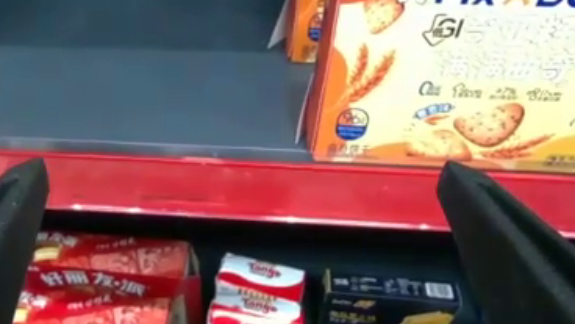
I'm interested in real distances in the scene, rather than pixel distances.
How distant is point <192, 13> from point <50, 2>?
=> That's roughly 14cm.
How far away from the viewer does point <233, 306> sit?
=> 57cm from the camera.
Point <146, 133> — depth?
=> The camera is 34cm from point <146, 133>.
